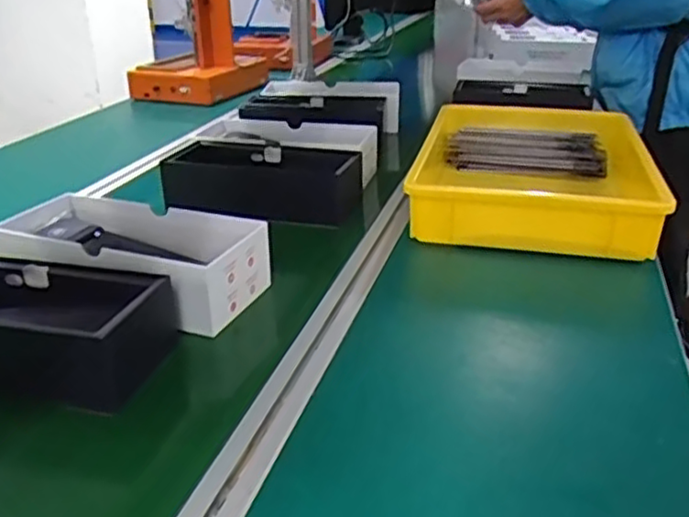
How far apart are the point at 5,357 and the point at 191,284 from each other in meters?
0.162

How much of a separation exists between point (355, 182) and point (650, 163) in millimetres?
381

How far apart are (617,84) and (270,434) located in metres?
0.979

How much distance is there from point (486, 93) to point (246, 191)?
0.600 meters

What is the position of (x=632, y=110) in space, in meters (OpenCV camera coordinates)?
(0.505, -0.259, 1.218)

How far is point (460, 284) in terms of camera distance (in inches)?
29.07

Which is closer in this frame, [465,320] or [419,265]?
[465,320]

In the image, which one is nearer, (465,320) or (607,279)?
(465,320)

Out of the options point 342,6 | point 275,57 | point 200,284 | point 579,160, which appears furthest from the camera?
point 342,6

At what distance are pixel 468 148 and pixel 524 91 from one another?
1.139 feet

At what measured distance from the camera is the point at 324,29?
7.043 feet

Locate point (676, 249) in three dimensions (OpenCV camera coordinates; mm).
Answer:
(664, -17, 1389)

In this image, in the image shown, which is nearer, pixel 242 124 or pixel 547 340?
pixel 547 340

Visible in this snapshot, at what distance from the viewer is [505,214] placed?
776 mm

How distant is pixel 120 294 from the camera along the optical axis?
2.058 ft

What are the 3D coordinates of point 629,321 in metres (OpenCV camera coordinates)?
(0.275, 0.060, 0.669)

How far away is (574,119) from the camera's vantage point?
107.9 centimetres

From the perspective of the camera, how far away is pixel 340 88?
1.339 meters

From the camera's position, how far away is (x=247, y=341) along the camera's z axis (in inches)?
27.80

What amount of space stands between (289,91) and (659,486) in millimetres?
1053

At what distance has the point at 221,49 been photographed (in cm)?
156.7

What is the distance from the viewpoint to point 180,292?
0.641 m

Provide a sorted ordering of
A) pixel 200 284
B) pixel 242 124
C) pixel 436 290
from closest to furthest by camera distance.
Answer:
pixel 200 284, pixel 436 290, pixel 242 124
